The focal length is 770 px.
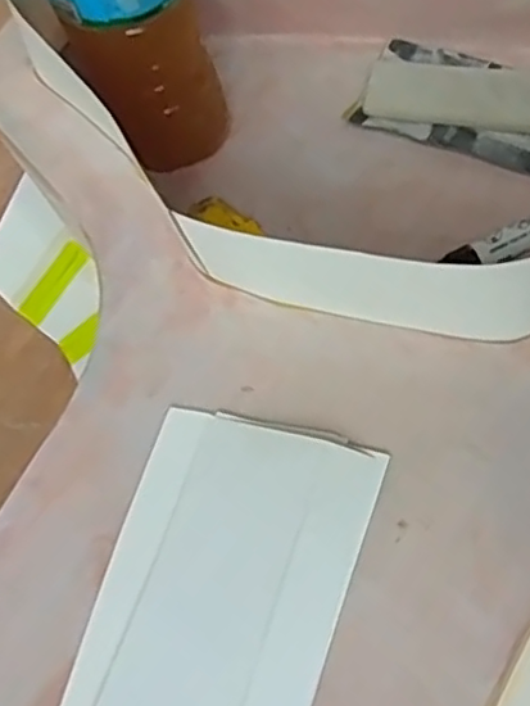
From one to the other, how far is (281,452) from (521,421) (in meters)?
0.078

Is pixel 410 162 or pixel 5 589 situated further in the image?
pixel 410 162

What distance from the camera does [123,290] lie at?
0.302 meters

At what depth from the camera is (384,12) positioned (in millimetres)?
415

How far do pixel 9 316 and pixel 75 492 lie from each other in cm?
21.8

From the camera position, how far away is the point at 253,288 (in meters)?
0.291

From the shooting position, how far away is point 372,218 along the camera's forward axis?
1.248ft

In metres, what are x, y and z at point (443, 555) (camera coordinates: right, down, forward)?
(0.055, 0.061, 0.239)

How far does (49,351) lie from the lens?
1.472ft

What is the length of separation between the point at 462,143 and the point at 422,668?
0.266 metres

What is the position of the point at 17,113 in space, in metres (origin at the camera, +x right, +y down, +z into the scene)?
(-0.105, -0.105, 0.349)

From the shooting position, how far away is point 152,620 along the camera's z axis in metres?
0.239

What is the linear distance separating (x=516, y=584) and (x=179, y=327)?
0.144 metres

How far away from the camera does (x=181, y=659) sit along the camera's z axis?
9.13 inches

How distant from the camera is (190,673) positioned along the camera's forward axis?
0.230 m

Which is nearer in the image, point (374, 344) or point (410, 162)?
point (374, 344)

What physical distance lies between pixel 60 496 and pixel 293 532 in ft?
0.260

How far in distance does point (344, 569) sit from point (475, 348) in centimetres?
8.4

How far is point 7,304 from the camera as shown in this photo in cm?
46.7

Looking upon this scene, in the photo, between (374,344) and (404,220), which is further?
(404,220)

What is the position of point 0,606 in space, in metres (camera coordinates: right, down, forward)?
(-0.077, 0.075, 0.263)
